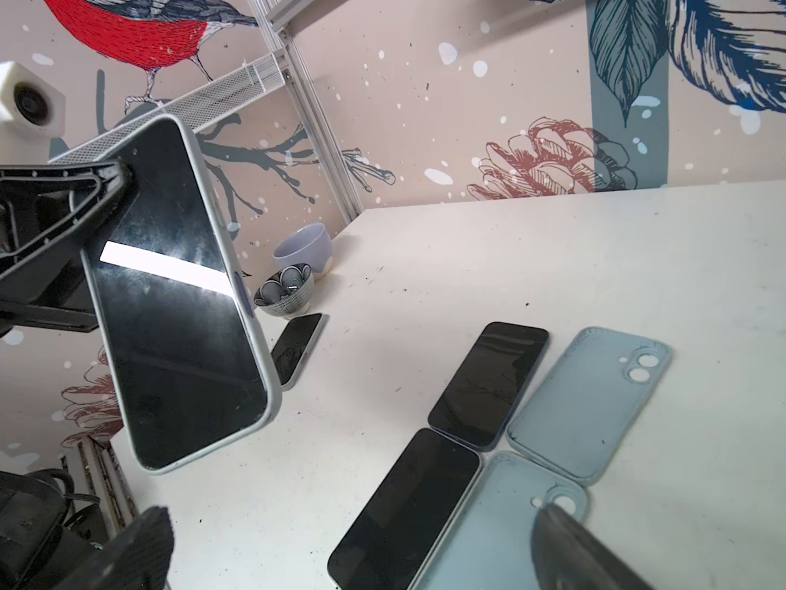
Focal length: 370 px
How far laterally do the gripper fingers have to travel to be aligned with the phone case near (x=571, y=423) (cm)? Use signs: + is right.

+18.8

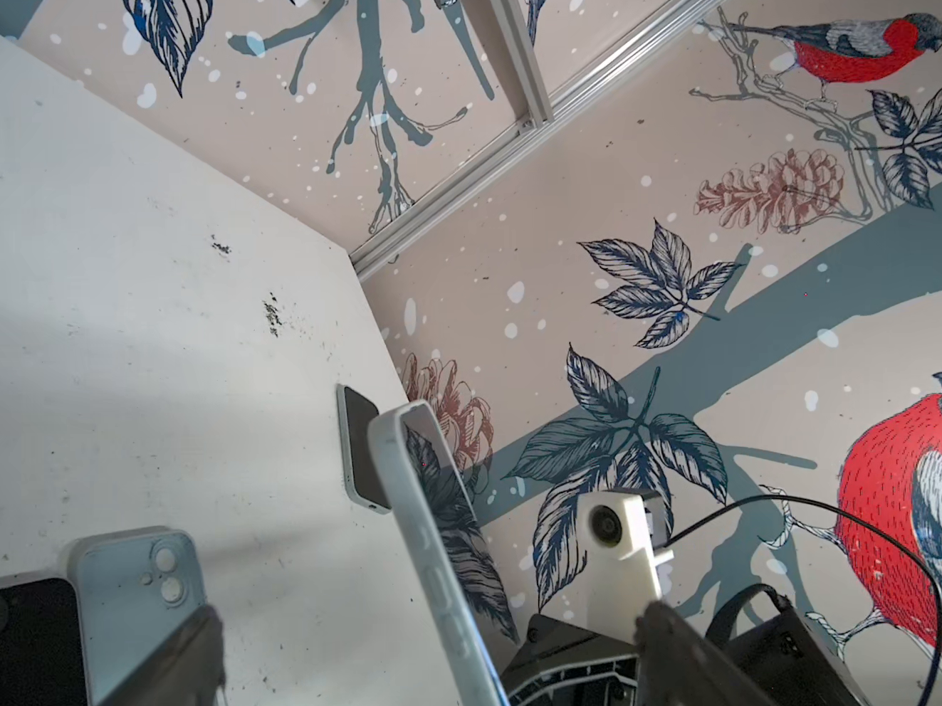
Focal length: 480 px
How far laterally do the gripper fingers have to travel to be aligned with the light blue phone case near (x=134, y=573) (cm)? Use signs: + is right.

-17.6

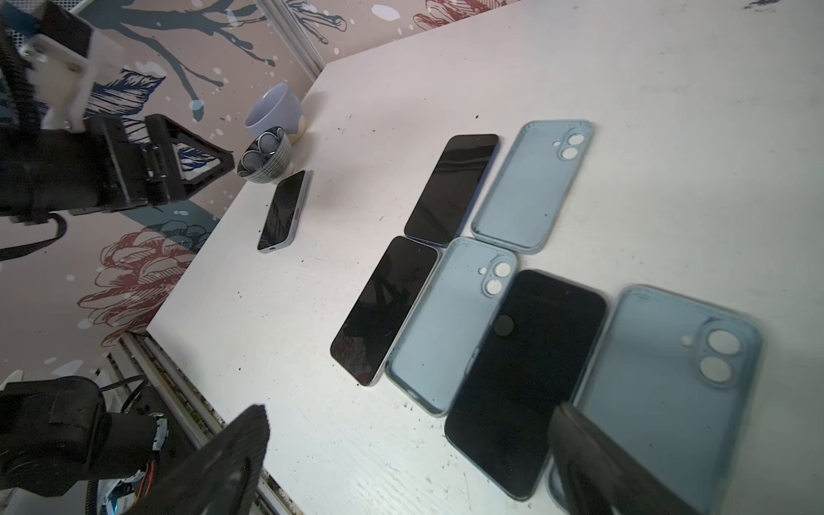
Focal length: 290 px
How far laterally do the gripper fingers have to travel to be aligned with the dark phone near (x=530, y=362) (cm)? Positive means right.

+9.4

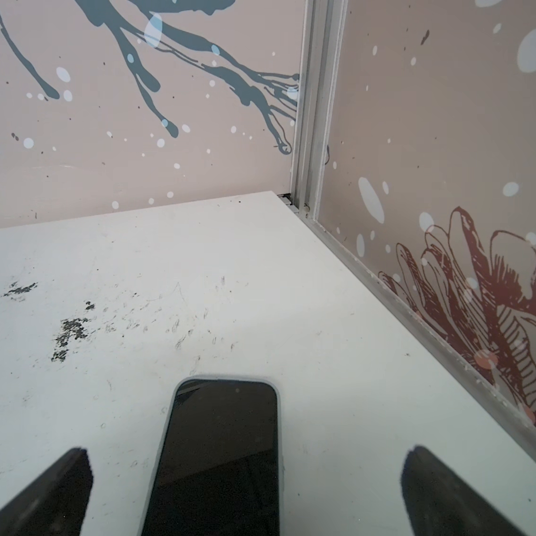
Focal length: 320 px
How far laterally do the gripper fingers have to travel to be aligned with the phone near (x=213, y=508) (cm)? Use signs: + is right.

-1.7

